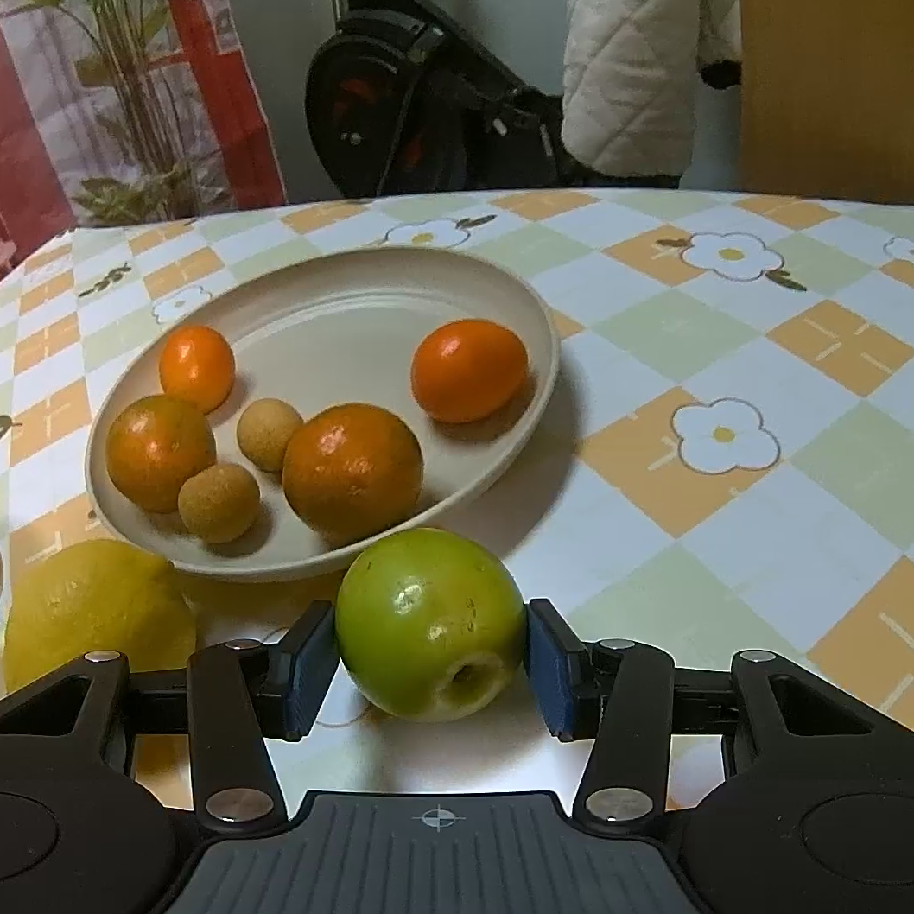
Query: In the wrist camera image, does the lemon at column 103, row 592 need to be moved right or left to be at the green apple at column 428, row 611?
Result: right
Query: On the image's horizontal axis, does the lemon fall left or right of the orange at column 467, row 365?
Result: left
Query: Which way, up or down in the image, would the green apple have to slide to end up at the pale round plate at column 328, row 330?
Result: up
